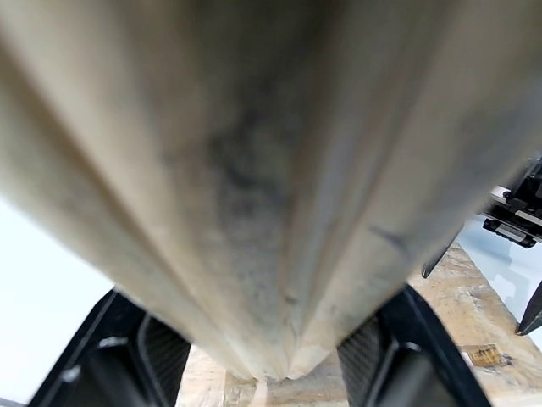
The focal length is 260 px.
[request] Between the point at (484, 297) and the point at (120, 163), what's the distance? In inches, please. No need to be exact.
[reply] Approx. 10 inches
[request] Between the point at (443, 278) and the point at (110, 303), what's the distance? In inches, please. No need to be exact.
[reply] Approx. 9 inches
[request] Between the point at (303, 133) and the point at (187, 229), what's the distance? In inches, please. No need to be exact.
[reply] Approx. 1 inch
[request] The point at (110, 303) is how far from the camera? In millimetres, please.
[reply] Approx. 60 millimetres
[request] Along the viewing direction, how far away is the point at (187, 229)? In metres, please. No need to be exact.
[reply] Approx. 0.05 metres
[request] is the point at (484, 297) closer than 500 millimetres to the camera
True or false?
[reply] True
